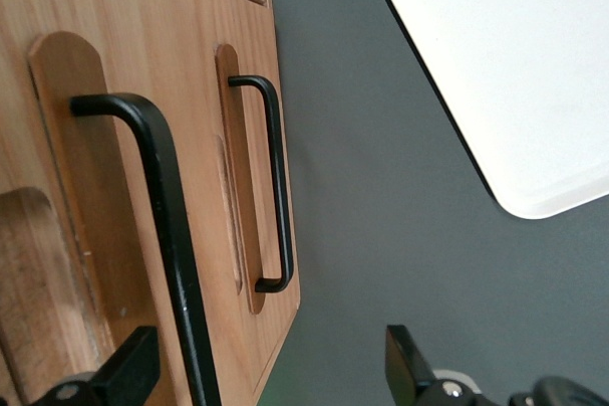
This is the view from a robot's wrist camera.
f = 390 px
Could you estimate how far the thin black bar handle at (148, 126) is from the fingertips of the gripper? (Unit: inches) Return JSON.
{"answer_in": 3.6}

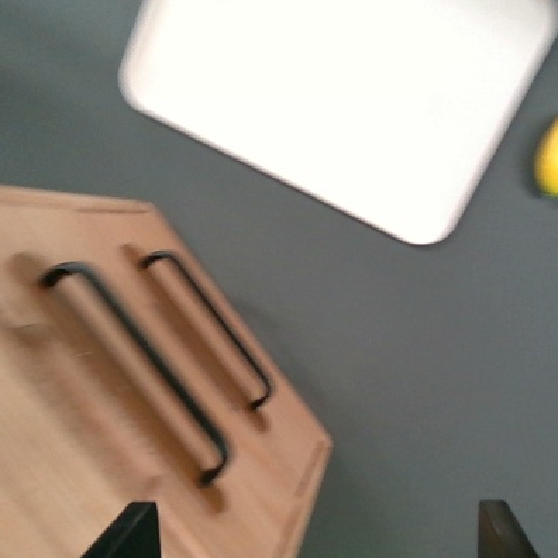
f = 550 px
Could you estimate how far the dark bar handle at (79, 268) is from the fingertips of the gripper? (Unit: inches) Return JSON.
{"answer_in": 9.9}

